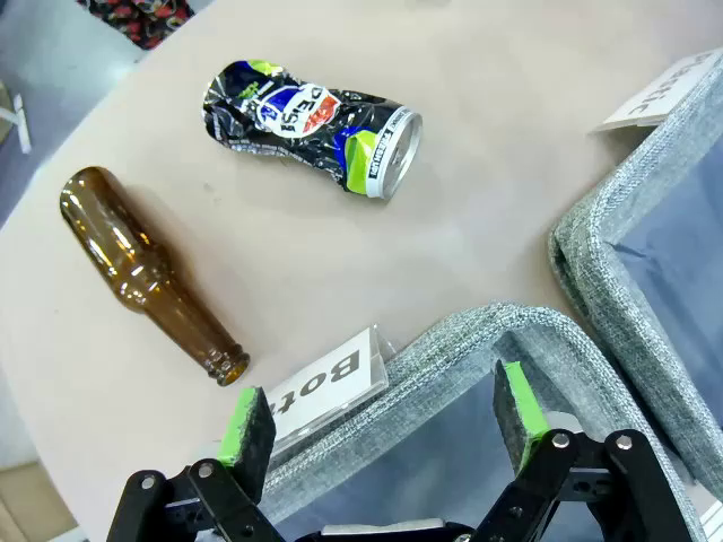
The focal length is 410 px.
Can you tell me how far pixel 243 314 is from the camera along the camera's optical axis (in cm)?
26.3

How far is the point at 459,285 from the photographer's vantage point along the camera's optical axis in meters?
0.243

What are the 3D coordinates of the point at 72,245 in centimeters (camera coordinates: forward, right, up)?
(29.6, -25.3, 2.7)

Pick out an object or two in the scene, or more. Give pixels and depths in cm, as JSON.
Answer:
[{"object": "brown bottle", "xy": [146, 271], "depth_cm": 23.1}, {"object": "crushed black can", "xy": [312, 124], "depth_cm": 22.0}]

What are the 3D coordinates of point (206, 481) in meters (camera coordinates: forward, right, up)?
(0.086, -0.038, -0.050)

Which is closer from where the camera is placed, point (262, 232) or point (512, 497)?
point (512, 497)

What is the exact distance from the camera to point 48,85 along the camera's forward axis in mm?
1458

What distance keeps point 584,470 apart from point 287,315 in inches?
8.08

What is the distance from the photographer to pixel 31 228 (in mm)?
309

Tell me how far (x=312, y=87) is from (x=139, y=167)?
0.164 m

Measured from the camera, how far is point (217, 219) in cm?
27.3

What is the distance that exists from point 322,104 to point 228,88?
0.062 meters

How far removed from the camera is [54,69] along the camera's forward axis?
4.783 ft

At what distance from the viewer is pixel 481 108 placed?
251 millimetres

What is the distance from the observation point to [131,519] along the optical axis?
0.232 feet

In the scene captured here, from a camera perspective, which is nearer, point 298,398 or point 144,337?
point 298,398

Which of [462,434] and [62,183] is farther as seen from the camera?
[62,183]

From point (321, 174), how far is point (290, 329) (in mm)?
103
